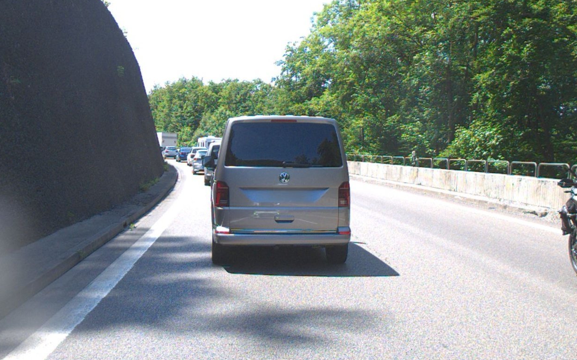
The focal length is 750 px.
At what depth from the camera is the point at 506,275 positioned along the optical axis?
31.9 ft

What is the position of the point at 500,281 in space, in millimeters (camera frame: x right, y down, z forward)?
(2623, 1186, 9433)

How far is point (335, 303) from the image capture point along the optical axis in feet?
25.3

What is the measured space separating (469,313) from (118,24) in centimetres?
2803

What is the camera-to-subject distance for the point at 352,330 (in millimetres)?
6632

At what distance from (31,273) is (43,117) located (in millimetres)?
5330

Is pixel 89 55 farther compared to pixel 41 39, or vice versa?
pixel 89 55

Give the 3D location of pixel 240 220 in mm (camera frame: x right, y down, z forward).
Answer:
(-592, 484, 9334)

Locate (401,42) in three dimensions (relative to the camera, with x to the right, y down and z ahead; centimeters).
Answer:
(824, -958, 5479)

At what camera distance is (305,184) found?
30.9 ft

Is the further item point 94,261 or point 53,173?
point 53,173

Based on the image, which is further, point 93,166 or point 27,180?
point 93,166

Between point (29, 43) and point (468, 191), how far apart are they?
16.7 metres

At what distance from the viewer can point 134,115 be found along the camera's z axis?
28.8m

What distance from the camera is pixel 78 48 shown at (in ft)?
62.8

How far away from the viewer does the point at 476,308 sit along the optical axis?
25.0ft

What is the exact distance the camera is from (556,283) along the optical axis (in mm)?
9183

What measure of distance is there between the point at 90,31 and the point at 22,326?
16.5 m

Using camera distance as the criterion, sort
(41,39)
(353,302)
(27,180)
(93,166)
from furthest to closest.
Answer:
(93,166), (41,39), (27,180), (353,302)

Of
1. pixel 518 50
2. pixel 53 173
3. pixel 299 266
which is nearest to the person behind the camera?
pixel 299 266

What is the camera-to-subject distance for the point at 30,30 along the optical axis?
14200mm

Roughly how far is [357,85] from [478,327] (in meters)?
55.1

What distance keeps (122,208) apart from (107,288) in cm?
977
